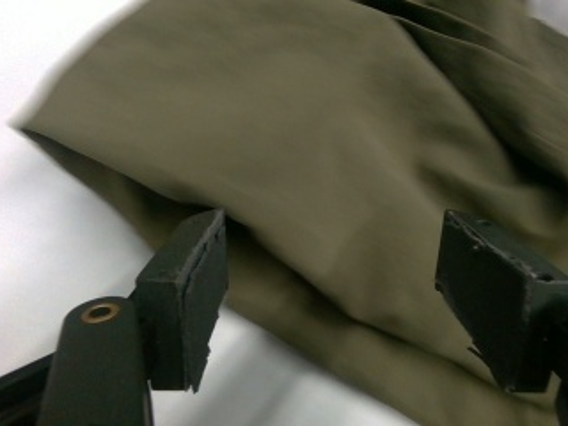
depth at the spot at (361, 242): 14.2 centimetres
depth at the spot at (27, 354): 12.7 centimetres
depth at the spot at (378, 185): 15.9 centimetres
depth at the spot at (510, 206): 16.6 centimetres
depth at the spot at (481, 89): 18.5 centimetres
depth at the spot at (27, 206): 15.3 centimetres
